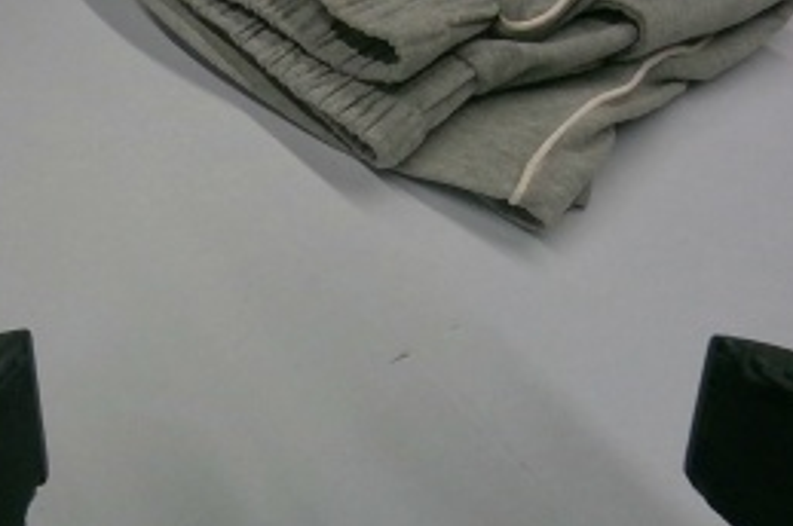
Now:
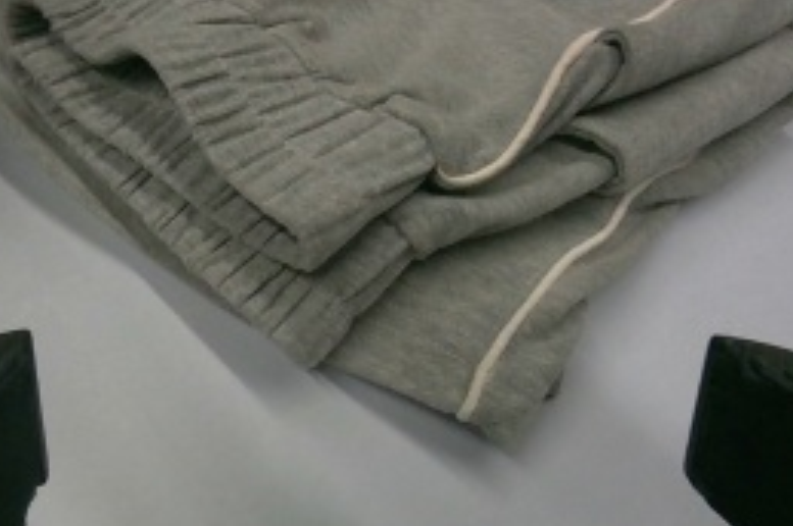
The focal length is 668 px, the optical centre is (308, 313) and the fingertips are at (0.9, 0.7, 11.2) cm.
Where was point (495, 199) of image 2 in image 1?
[544, 45]
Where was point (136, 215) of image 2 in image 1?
[250, 57]
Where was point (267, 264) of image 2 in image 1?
[361, 86]
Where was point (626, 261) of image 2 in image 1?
[643, 108]
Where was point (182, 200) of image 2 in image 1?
[291, 42]
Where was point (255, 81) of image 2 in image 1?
out of view
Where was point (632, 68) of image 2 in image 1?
out of view
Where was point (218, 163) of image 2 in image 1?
[330, 2]
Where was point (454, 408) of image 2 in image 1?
[507, 194]
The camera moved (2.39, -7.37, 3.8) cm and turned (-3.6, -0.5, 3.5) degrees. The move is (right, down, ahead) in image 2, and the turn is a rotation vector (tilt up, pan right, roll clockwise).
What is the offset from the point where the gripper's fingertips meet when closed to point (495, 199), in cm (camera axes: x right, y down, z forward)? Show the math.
In image 1: (544, 45)
Lens distortion: small
Corrected for the turn = (544, 45) rotated by (3.6, 0.5, -3.5) degrees = (539, -21)
Shift in y = -21 - 199 = -220 px
Pixels from centre = -21 - 313 = -334 px
Depth = (focal length * move down - pixels from centre * move ahead) / shift = (668 * (-7.37) - (-334) * 3.8) / (-220) = (-4923.16 - (-1269.2)) / (-220) = -3653.96 / (-220) = 16.6 cm
Right of the camera = (x - centre x) * depth / focal length = (495 - 308) * 16.6 / 668 = 4.6 cm
Down from the camera = (y - centre y) * depth / focal length = (199 - 313) * 16.6 / 668 = -2.8 cm
From the fingertips = (right, down, depth) - fingertips = (4.6, -2.8, 16.6) - (0.9, 0.7, 11.2) = (3.7, -3.5, 5.4) cm
Between the fingers? no
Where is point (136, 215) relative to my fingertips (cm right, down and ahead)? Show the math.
In image 1: (250, 57)
Lens distortion: small
Corrected for the turn = (250, 57) rotated by (3.6, 0.5, -3.5) degrees = (237, 12)
Shift in y = 12 - 215 = -203 px
Pixels from centre = 12 - 313 = -301 px
Depth = (focal length * move down - pixels from centre * move ahead) / shift = (668 * (-7.37) - (-301) * 3.8) / (-203) = (-4923.16 - (-1143.8)) / (-203) = -3779.36 / (-203) = 18.6 cm
Right of the camera = (x - centre x) * depth / focal length = (136 - 308) * 18.6 / 668 = -4.8 cm
Down from the camera = (y - centre y) * depth / focal length = (215 - 313) * 18.6 / 668 = -2.7 cm
From the fingertips = (right, down, depth) - fingertips = (-4.8, -2.7, 18.6) - (0.9, 0.7, 11.2) = (-5.7, -3.4, 7.4) cm
Between the fingers? no
